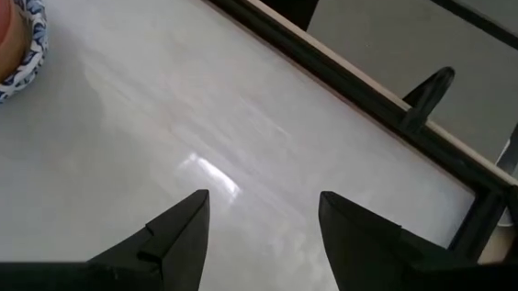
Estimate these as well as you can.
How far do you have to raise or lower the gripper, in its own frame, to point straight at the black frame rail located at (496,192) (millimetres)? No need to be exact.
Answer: 100 millimetres down.
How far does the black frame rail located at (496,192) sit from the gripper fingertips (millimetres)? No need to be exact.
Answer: Approx. 357 millimetres.
